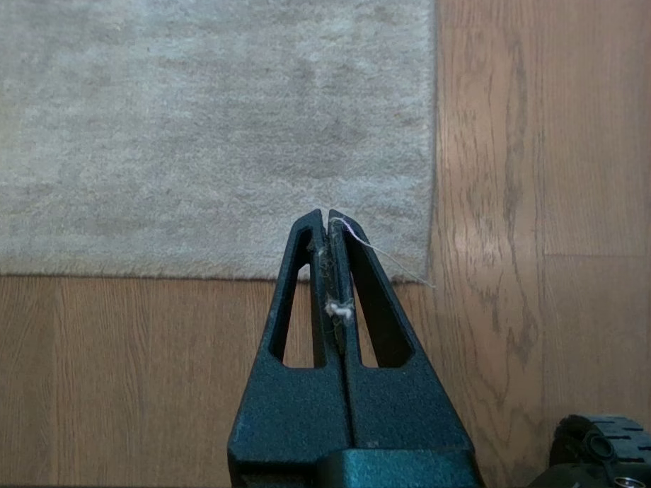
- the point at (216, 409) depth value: 0.581 m
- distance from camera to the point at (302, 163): 0.596 m
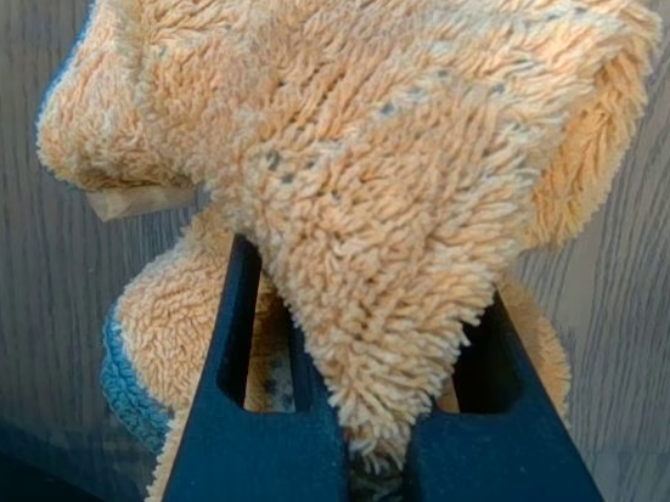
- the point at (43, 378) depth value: 0.493 m
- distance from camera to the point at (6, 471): 0.461 m
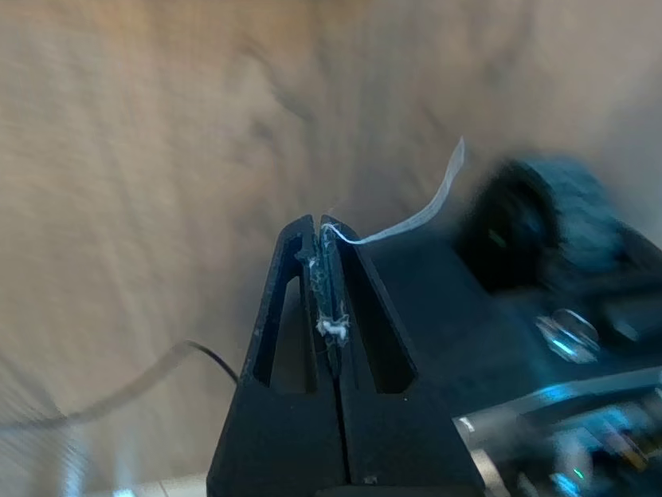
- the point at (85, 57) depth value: 0.348 m
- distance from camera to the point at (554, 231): 0.460 m
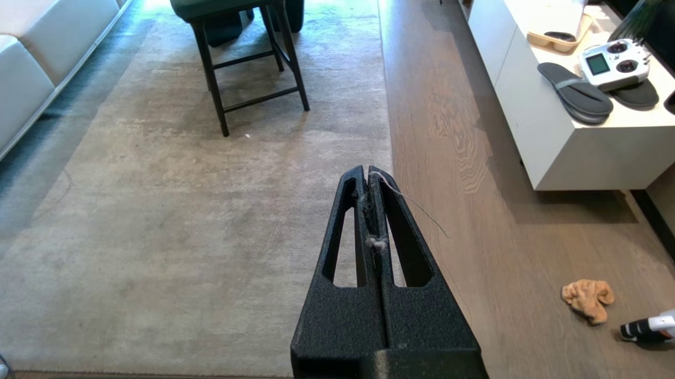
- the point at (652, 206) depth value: 1.241 m
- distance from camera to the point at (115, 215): 1.366 m
